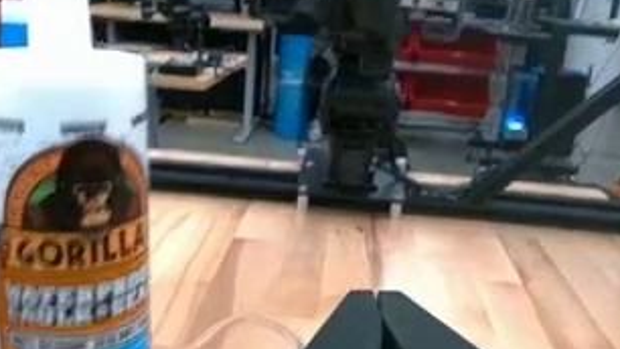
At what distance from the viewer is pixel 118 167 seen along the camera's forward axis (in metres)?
0.19

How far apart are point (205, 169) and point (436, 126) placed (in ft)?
13.18

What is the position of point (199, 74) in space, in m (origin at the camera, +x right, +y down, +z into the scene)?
(-0.351, -0.317, 2.117)

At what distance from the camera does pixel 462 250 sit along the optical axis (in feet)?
2.20

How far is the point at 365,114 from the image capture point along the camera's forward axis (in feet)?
2.43

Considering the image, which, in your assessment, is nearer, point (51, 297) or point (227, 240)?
point (51, 297)

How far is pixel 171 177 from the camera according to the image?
78.7 cm

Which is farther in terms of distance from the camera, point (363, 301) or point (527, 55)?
point (527, 55)

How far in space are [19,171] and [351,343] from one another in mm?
136

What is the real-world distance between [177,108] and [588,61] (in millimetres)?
2680

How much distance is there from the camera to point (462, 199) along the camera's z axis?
761 mm

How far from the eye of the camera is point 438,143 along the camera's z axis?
461.7 cm

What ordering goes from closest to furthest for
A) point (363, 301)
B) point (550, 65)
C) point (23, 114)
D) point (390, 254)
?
point (363, 301), point (23, 114), point (390, 254), point (550, 65)

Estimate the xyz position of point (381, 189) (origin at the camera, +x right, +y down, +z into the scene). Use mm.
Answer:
(85, 19, 773)

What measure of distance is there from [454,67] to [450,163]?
77.4 cm

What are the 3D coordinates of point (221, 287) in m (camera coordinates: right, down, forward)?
(-0.074, 0.095, 0.549)

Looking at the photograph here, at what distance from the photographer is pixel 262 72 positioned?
423.2 cm

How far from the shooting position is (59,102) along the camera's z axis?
18.1cm

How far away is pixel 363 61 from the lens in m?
0.69

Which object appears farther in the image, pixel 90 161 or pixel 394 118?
pixel 394 118

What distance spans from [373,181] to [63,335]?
608 mm

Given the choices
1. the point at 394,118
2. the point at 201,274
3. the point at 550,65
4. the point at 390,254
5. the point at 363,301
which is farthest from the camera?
the point at 550,65

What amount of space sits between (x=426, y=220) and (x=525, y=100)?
156.14 inches
